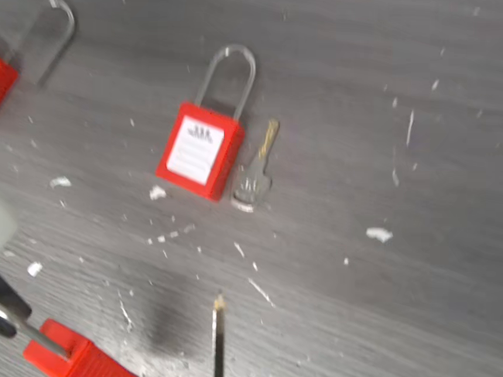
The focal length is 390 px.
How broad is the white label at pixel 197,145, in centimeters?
Maybe 2.7 centimeters.

